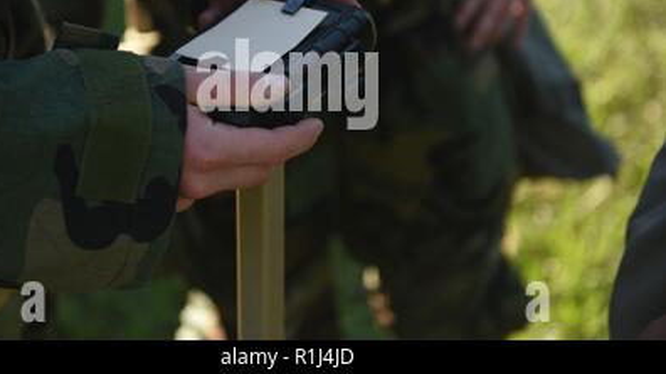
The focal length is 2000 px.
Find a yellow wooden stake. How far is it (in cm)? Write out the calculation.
Position in the image: (261, 260)
Edges: (259, 339), (280, 167)
Apparent size = sqrt((280 - 259)^2 + (339 - 167)^2) = 173 px
Physical size ≈ 14.5 cm
Distance from the camera = focal length * physical size / apparent size = 2000 * 14.5 / 173 = 167.6 cm
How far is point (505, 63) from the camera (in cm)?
240.8
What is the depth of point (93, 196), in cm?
149.4
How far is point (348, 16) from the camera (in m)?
1.59
